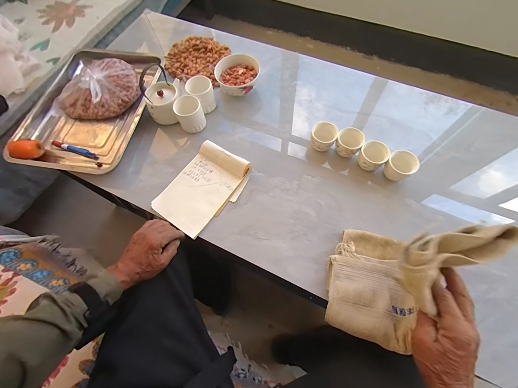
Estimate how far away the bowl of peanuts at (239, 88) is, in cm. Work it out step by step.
Endpoints: (213, 71), (260, 71)
Actual size ≈ 12.2 cm
Apparent size = 260 - 213 = 47 px
Focal length ≈ 240 px
Distance = focal length × actual size / apparent size = 240 × 12.2 / 47 = 62.3 cm
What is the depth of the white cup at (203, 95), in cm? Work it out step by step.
Endpoints: (189, 78), (215, 109)
Actual size ≈ 10.0 cm
Apparent size = √((215 - 189)² + (109 - 78)²) = 40 px
Distance = focal length × actual size / apparent size = 240 × 10.0 / 40 = 60.0 cm
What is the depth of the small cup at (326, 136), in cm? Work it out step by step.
Endpoints: (324, 121), (324, 151)
Actual size ≈ 6.9 cm
Apparent size = 151 - 121 = 30 px
Distance = focal length × actual size / apparent size = 240 × 6.9 / 30 = 55.2 cm
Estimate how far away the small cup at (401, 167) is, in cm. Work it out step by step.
Endpoints: (384, 165), (420, 165)
Actual size ≈ 7.7 cm
Apparent size = 420 - 384 = 36 px
Distance = focal length × actual size / apparent size = 240 × 7.7 / 36 = 51.3 cm
